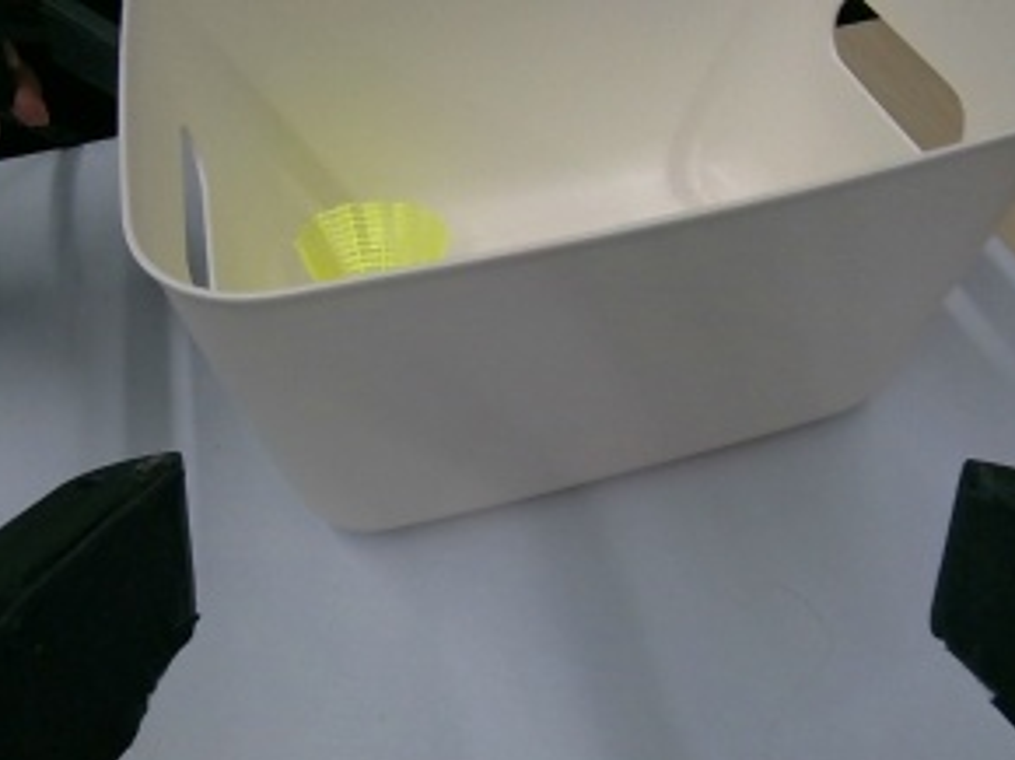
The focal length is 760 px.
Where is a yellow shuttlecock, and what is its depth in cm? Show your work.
Position in the image: (372, 239)
Endpoints: (295, 248), (444, 224)
Apparent span = sqrt((444 - 295)**2 + (248 - 224)**2) = 151 px
Actual span ~ 6.1 cm
Depth = focal length * actual span / apparent span = 760 * 6.1 / 151 = 30.7 cm
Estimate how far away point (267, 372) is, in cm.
19.2
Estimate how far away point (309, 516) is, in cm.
30.0
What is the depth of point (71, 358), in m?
0.348
